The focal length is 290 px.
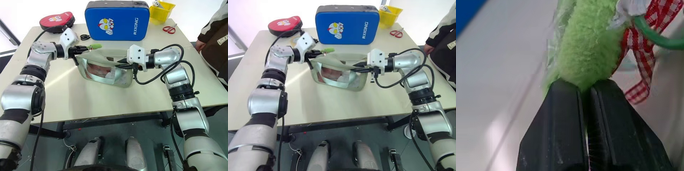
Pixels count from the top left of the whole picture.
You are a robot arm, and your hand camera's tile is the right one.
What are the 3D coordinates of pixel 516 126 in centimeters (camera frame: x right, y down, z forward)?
(-4.9, 3.7, 26.1)

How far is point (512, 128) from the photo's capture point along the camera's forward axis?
26.1 centimetres

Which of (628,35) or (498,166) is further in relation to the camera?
(498,166)

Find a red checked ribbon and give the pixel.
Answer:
(643, 45)

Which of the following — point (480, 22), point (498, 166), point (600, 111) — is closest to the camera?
point (600, 111)

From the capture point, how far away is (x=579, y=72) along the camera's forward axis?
0.08m

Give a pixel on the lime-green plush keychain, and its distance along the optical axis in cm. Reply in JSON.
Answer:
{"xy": [594, 11], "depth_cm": 8.3}

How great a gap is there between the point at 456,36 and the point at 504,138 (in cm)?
15.9

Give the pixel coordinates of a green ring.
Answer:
(676, 3)

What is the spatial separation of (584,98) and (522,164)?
29mm

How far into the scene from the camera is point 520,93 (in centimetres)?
27.8

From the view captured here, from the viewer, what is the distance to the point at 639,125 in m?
0.07

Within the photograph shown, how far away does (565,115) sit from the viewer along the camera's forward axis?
2.79 inches

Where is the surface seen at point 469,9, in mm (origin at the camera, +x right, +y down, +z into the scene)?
(-125, -95, 344)

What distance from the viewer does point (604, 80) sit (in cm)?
8.5

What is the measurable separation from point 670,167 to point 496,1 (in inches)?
13.46

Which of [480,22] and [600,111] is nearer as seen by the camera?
[600,111]

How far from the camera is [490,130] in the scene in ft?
0.88

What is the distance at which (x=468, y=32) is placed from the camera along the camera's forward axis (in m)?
0.35

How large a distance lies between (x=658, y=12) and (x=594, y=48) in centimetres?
2.2
